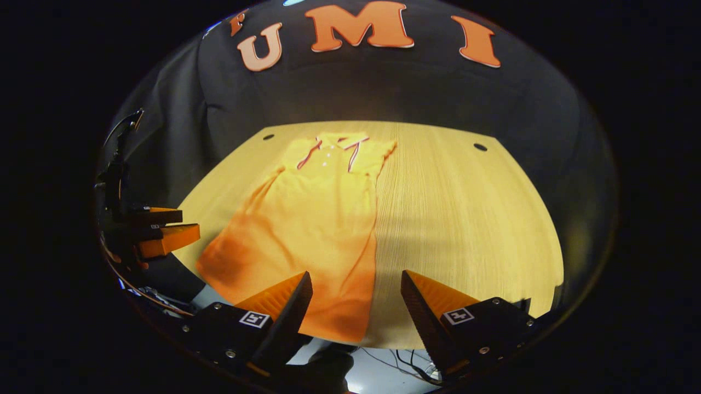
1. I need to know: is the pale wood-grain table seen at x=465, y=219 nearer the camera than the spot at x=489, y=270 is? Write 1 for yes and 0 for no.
0
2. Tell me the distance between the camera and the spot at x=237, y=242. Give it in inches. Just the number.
10.0
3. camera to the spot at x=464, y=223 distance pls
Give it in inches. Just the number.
9.9
